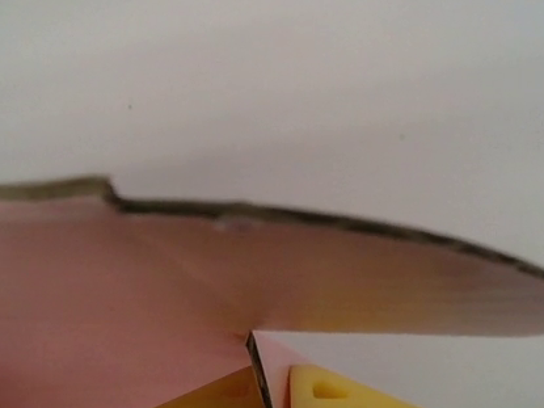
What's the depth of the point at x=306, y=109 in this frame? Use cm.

27.1 centimetres from the camera.

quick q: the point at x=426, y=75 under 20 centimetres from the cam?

No

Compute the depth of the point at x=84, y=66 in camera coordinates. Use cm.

Estimated at 33.2 centimetres.

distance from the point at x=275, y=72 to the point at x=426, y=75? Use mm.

Close to 83 millimetres.

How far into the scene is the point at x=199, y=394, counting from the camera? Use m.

That's 0.079 metres.

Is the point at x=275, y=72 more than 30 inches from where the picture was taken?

No

